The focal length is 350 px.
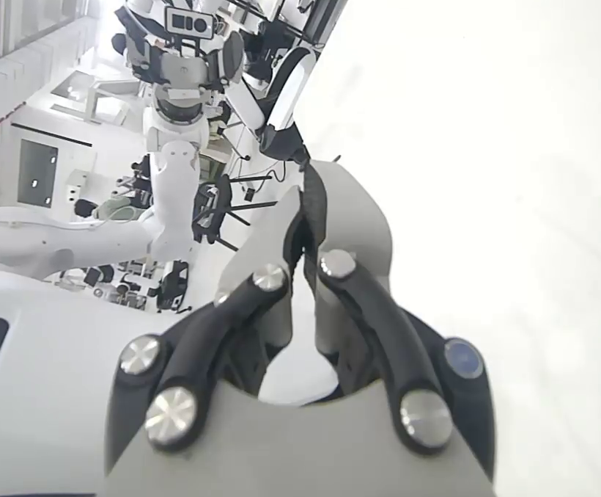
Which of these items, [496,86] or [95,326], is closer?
[496,86]

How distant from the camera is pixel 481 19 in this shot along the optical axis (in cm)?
30.3

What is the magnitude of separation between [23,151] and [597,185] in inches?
254.58

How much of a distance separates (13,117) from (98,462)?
6080mm

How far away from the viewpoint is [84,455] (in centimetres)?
38.4

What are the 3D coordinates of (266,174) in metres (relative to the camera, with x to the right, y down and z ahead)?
(-0.262, -0.660, 2.808)

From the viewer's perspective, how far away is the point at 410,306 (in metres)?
0.34

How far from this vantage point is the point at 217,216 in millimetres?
2646

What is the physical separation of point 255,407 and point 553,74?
319 millimetres

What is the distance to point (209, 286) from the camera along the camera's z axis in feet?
12.11

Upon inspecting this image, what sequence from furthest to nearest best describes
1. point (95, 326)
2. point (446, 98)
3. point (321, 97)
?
1. point (321, 97)
2. point (95, 326)
3. point (446, 98)

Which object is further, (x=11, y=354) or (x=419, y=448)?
(x=11, y=354)

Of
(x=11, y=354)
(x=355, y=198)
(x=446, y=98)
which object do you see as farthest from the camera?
(x=11, y=354)

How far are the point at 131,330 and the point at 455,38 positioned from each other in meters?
0.54

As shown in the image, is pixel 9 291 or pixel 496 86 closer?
pixel 496 86

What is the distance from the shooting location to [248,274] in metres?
0.09

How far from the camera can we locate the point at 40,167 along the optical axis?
498.9cm

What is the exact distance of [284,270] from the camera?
89 millimetres

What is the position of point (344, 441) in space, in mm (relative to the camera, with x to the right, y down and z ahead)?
(8, 32, 62)

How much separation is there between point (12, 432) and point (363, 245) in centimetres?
42.5

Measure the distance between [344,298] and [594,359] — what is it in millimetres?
214

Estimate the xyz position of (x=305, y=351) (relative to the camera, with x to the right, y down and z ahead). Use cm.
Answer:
(1.3, 15.6, 56.6)

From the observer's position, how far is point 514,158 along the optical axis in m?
0.26
